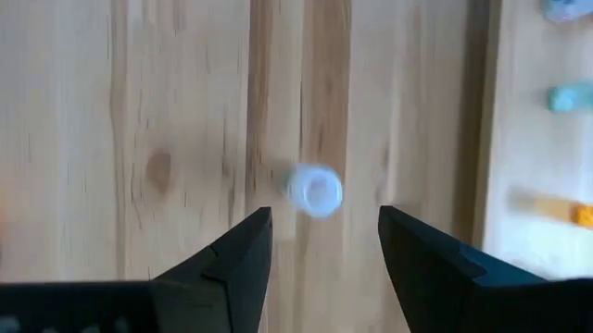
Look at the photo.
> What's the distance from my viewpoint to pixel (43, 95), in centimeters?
20.4
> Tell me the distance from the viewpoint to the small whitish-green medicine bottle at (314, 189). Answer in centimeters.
25.5
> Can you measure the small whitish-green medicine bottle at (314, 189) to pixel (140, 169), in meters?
0.137
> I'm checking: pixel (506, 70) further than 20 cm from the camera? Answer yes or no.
Yes
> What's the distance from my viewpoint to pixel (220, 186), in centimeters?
24.1
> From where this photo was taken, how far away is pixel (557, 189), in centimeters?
28.0
